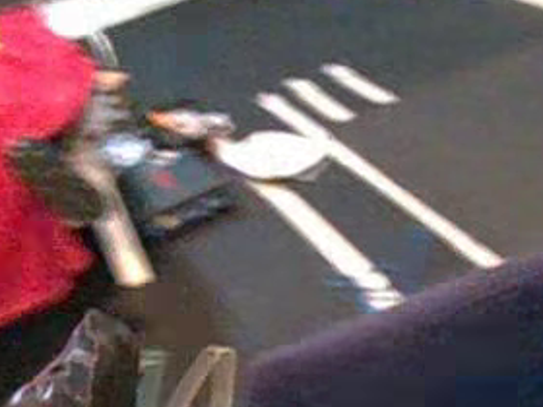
Operator: Of the two, the point at (47, 196) and the point at (320, 342), which is closest to the camera?
(A) the point at (47, 196)
(B) the point at (320, 342)
Robot: (B)
Operator: Determine whether the point at (0, 202) is positioned at a distance of less than 0.6 m from the camera.
(A) Yes
(B) No
Robot: (B)
Operator: Please give distance of the point at (320, 342) from the point at (47, 196).
(A) 1.08 m
(B) 4.38 m
(C) 2.18 m
Robot: (A)
Operator: I want the one farther from the camera, the point at (497, 332) or the point at (344, 249).
(A) the point at (497, 332)
(B) the point at (344, 249)
Robot: (B)
Operator: Please give distance of the point at (95, 115) from the point at (441, 311).
(A) 2.62 m
(B) 1.21 m
Robot: (B)
